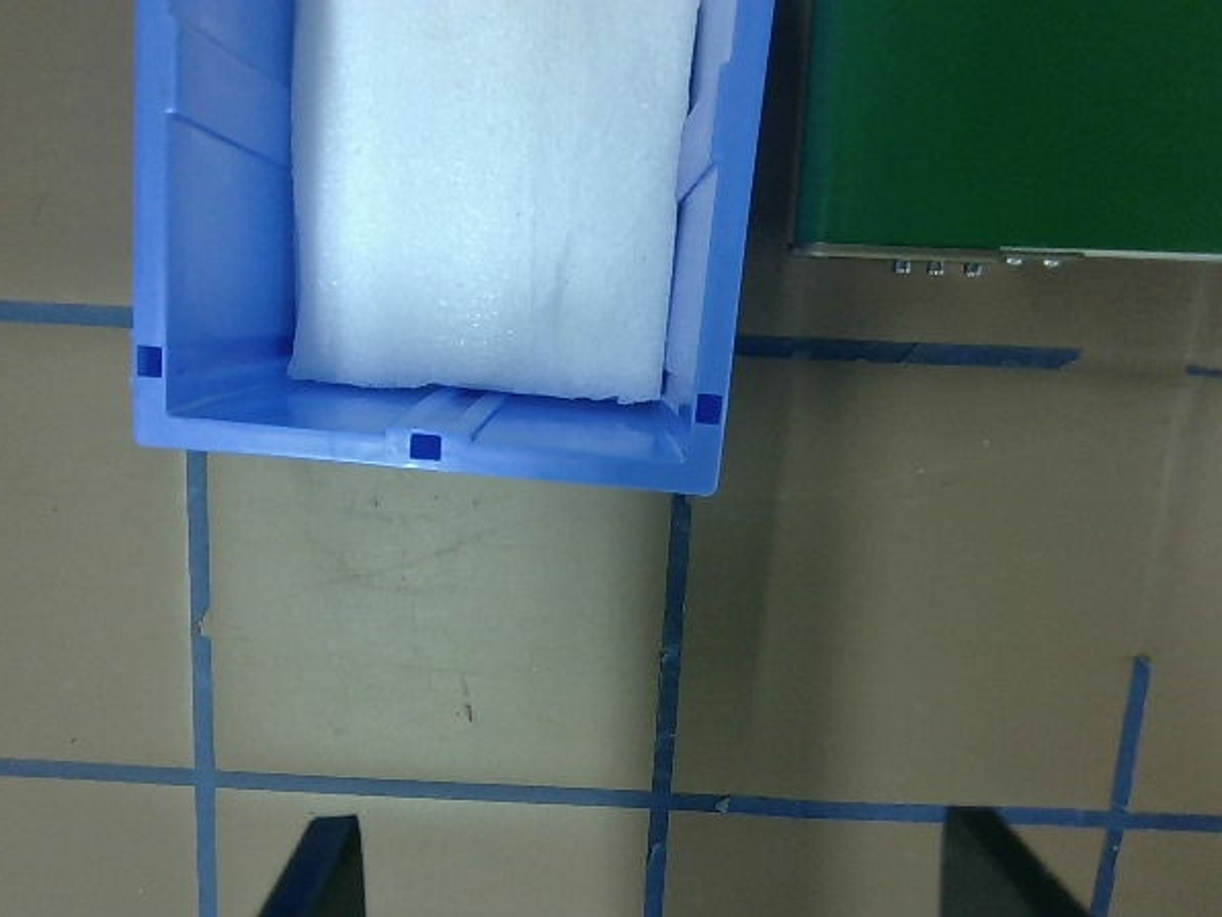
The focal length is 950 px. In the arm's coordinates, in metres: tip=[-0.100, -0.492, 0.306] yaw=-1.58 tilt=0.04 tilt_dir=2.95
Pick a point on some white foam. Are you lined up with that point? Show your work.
White foam: pixel (486, 144)
Where the gripper would land: (605, 519)
Offset right in the picture ≈ -0.048 m
Offset up in the picture ≈ 0.170 m
Picture right, in the arm's axes = (cos(yaw), sin(yaw)) = (cos(-1.58), sin(-1.58)) = (-0.009, -1.000)
Picture up, in the arm's axes = (-sin(yaw), cos(yaw)) = (1.000, -0.009)
Move = offset right · picture right + offset up · picture up = -0.048 · (-0.009, -1.000) + 0.170 · (1.000, -0.009) = (0.170, 0.046) m
New position = tip + move = (-0.100, -0.492) + (0.170, 0.046) = (0.070, -0.446) m
Distance to move = √(0.170² + 0.046²) = 0.176 m
Lined up (within 0.02 m)? 0.176 ≥ 0.02, so no
